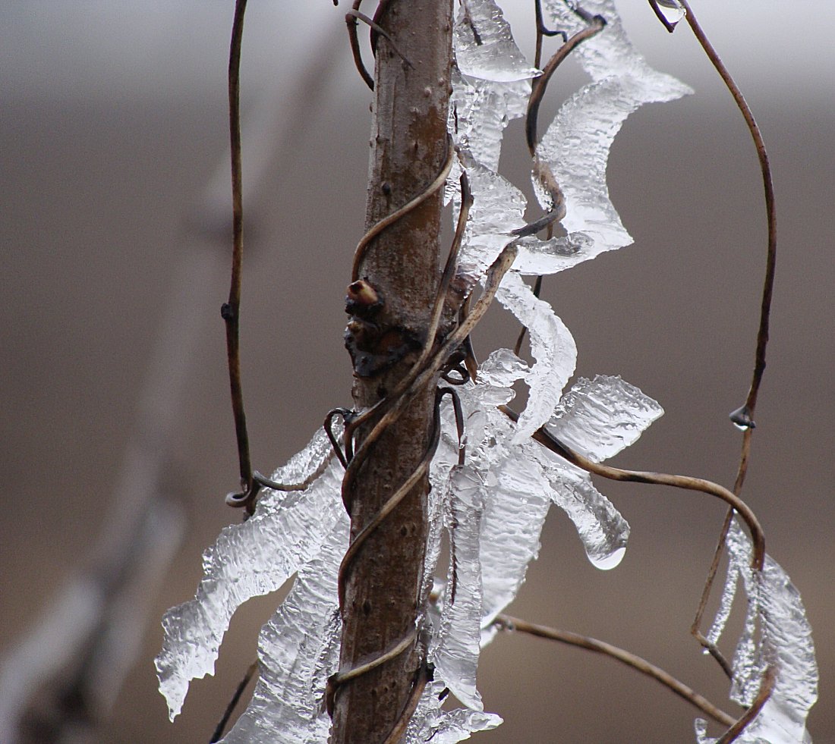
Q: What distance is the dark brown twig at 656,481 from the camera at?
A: 14.0 cm
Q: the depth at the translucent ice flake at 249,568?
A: 14.3 cm
